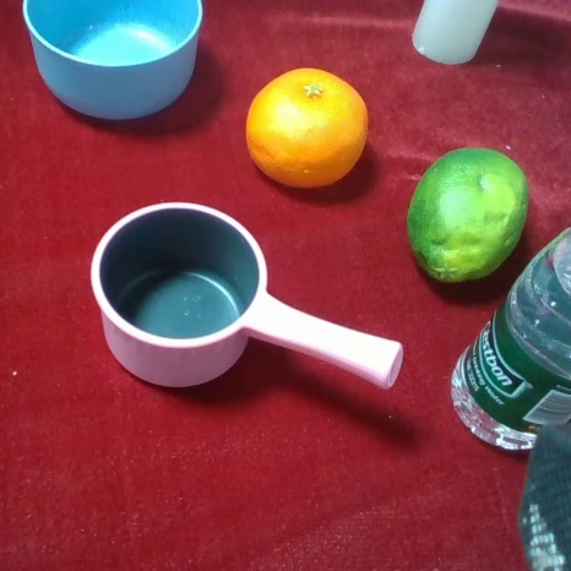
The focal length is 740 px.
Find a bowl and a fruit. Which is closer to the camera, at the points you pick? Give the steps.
Bowl: at (113, 50), depth ≈ 54.4 cm
Fruit: at (308, 126), depth ≈ 44.6 cm
Comparison: 44.6 < 54.4
Closer: fruit
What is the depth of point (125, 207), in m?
0.47
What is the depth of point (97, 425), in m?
0.39
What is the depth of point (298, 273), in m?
0.45
